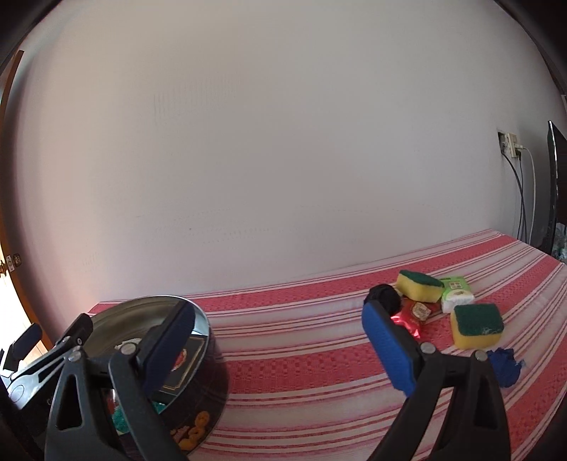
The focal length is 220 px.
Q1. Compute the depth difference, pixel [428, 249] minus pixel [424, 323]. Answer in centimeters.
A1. 20.4 centimeters.

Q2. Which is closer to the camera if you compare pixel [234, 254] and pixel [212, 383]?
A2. Pixel [212, 383].

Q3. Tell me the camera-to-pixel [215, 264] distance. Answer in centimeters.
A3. 40.9 centimeters.

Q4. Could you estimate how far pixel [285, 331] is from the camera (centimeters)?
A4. 28.0 centimeters.

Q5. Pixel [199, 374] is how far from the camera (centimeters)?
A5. 14.9 centimeters.

